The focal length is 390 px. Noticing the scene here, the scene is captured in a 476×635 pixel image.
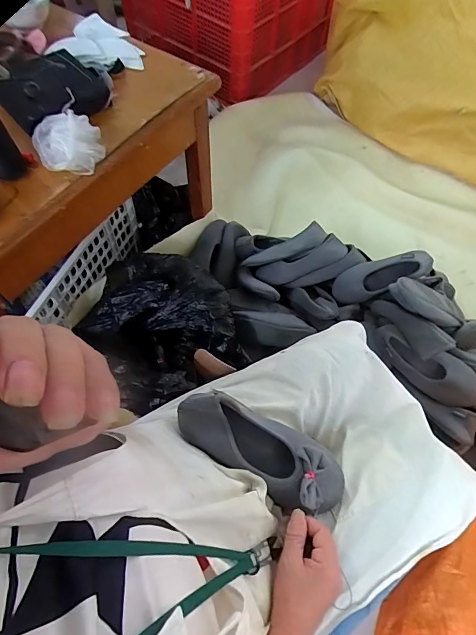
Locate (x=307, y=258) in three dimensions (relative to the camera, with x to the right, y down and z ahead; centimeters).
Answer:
(18.0, -15.2, 100.4)

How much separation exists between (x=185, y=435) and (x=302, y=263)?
0.63 metres

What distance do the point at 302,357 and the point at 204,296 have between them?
0.34 m

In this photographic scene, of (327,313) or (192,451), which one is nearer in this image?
(192,451)

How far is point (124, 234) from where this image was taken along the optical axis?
1112mm

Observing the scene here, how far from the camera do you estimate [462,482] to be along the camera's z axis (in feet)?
1.73

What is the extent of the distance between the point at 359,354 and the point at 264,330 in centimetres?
35.7

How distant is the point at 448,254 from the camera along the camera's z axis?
4.262 feet

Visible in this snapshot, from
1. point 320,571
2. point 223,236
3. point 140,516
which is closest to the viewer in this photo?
point 140,516

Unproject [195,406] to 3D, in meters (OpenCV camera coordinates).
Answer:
(-0.055, 0.116, 0.501)

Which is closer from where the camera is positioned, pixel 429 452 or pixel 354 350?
pixel 429 452

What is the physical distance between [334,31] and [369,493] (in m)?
1.62

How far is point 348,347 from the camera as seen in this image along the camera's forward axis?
61.5 centimetres

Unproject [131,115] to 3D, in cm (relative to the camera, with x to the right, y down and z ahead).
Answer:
(-18.7, -35.4, 68.0)

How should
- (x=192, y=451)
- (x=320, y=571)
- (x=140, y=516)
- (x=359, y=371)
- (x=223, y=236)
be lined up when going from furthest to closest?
(x=223, y=236), (x=359, y=371), (x=192, y=451), (x=320, y=571), (x=140, y=516)

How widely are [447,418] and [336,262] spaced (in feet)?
1.44

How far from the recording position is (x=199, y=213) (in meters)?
1.03

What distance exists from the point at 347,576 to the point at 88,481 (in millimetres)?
366

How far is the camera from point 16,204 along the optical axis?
1.883 feet

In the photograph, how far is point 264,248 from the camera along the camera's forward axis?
3.404ft

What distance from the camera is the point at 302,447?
51.0 centimetres

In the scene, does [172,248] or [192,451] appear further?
[172,248]

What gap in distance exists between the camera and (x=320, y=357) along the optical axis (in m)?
0.59
